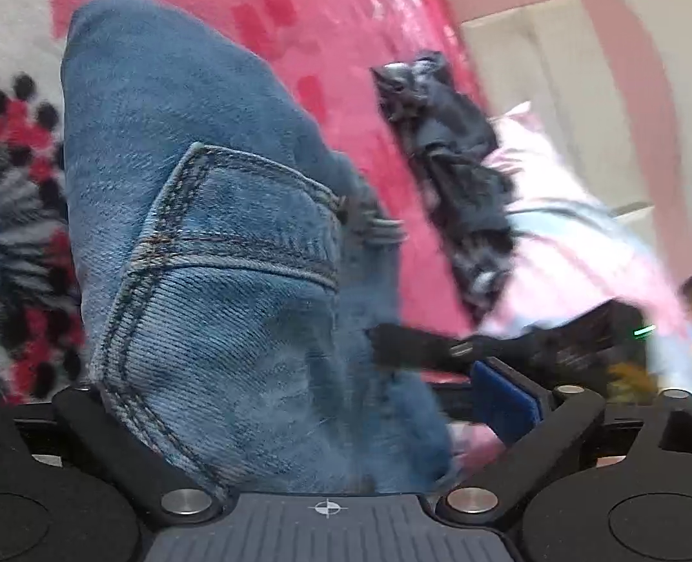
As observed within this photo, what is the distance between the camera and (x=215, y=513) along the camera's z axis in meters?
0.06

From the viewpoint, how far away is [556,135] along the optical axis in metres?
1.17

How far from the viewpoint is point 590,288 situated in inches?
22.07

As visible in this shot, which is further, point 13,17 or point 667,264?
point 667,264

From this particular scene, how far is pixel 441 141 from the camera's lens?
52.3cm

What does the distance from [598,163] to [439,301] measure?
0.94m

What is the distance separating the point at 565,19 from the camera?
1.08 metres

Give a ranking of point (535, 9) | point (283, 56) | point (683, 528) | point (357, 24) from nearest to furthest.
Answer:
point (683, 528)
point (283, 56)
point (357, 24)
point (535, 9)

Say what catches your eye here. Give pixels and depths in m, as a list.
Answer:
- dark patterned garment (450, 184): 0.527 m

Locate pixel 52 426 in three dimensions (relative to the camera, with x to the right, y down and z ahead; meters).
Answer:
(-0.058, 0.030, 0.081)

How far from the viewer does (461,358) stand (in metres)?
0.20

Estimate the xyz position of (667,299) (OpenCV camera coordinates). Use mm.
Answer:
(454, 33, 574)

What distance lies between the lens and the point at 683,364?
1.603 ft

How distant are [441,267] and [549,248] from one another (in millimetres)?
206

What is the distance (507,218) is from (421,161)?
0.547ft

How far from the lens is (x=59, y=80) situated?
146 millimetres

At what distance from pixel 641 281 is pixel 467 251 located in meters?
0.27

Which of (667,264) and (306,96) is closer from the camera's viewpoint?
(306,96)
